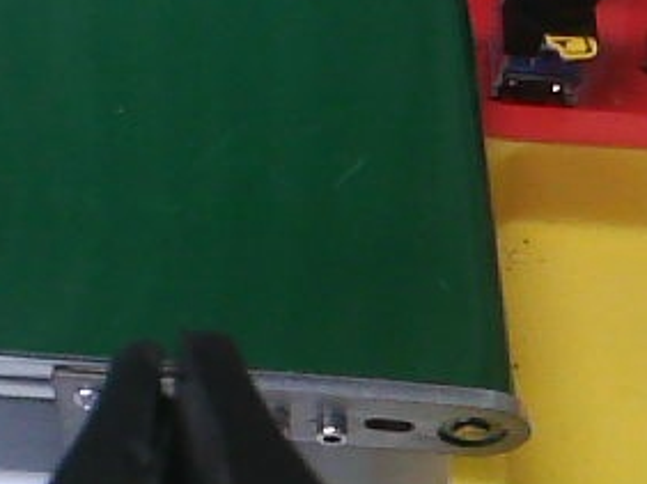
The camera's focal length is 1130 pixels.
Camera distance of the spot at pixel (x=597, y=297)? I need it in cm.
It's about 37 centimeters away.
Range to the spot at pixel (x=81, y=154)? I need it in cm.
I'd estimate 30 centimeters.
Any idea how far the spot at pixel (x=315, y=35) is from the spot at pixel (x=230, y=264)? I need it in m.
About 0.08 meters apart.
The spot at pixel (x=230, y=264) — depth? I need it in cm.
Estimated at 29 centimeters.
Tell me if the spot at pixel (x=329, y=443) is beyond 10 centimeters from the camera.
Yes.
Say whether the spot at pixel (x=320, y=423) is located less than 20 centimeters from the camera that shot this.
No.
